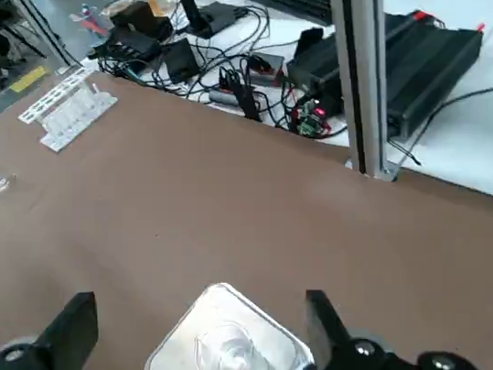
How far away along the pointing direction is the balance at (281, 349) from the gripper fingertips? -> 21.4 centimeters.
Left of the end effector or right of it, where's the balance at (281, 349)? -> Right.
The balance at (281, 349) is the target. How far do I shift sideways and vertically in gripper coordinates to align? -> Right: 7.1 centimeters, down: 17.1 centimeters.
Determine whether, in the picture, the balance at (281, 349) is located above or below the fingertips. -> Below.
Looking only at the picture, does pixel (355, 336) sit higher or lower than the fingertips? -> Lower.
